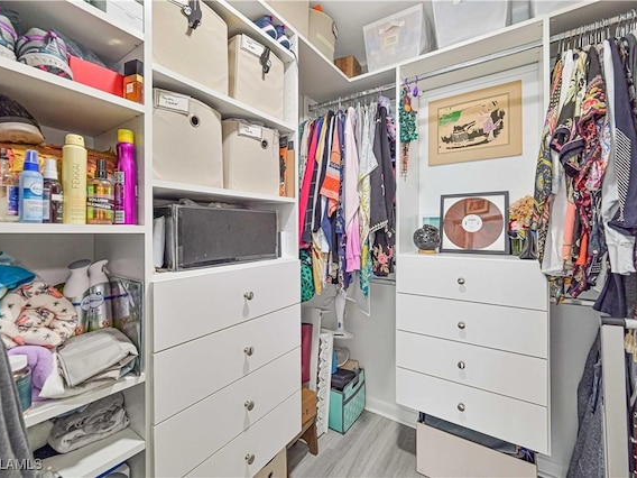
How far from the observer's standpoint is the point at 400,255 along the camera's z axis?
1.53 m

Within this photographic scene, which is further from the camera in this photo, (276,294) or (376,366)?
(376,366)

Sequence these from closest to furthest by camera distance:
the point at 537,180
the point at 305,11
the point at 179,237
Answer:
the point at 179,237, the point at 537,180, the point at 305,11

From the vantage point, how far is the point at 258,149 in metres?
1.22

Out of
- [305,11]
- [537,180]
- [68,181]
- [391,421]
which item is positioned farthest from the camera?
[391,421]

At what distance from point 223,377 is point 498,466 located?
1327 millimetres

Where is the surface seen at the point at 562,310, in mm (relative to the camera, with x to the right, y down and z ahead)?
(1220, 355, 1463)

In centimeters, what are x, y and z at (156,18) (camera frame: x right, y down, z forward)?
(-48, -65, 89)

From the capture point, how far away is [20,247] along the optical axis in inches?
33.4

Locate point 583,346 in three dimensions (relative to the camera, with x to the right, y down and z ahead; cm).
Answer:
(128, 52, 141)

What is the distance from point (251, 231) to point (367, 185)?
2.26 feet

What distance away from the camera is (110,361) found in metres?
0.77

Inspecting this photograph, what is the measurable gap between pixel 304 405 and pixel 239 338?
0.76 metres

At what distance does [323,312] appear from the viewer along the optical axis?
192cm

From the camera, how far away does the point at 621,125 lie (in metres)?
1.00

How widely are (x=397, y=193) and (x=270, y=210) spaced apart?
68 cm

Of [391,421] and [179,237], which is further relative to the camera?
[391,421]

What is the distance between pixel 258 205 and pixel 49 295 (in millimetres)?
837

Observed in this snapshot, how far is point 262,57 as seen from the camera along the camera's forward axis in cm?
121

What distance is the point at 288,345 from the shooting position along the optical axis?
130 centimetres

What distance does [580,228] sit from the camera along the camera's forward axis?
3.68ft

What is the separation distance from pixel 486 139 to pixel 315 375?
1.67 metres

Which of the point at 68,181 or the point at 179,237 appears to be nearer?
the point at 68,181
